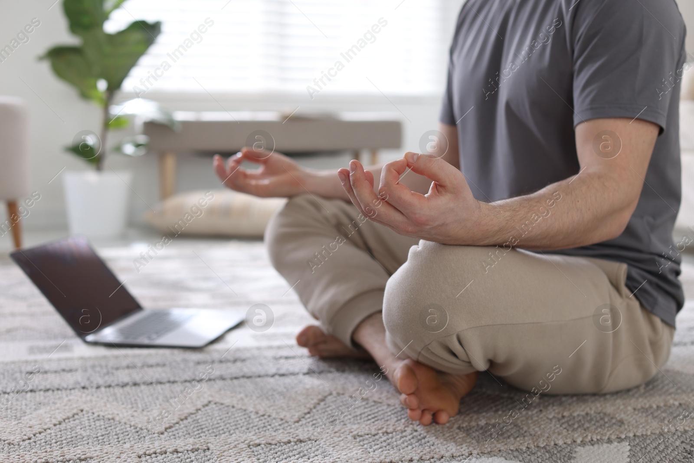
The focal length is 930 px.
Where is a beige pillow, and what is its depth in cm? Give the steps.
Location: (214, 213)
Opposite edges: (144, 217), (283, 205)
Span in the image = sqrt((283 - 144)^2 + (217 - 205)^2) = 140 px
True span ≈ 42.7 cm
Depth = focal length * true span / span in the image = 930 * 42.7 / 140 = 283.6 cm
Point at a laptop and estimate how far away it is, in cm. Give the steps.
Location: (114, 300)
Opposite edges: (10, 254), (210, 342)
Span in the image = sqrt((210 - 10)^2 + (342 - 254)^2) = 219 px
True span ≈ 36.8 cm
Depth = focal length * true span / span in the image = 930 * 36.8 / 219 = 156.3 cm
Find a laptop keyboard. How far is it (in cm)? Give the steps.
Location: (152, 326)
Opposite edges: (119, 335), (192, 314)
Span in the image = sqrt((192 - 119)^2 + (335 - 314)^2) = 76 px
True span ≈ 12.9 cm
Depth = focal length * true span / span in the image = 930 * 12.9 / 76 = 157.9 cm
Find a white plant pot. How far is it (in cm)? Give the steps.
Location: (97, 202)
Opposite edges: (90, 171), (104, 237)
Span in the image = sqrt((104 - 90)^2 + (237 - 171)^2) = 67 px
True span ≈ 21.5 cm
Depth = focal length * true span / span in the image = 930 * 21.5 / 67 = 298.4 cm
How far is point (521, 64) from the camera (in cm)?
132.8
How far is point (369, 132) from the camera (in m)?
3.25
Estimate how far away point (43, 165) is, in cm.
327.6
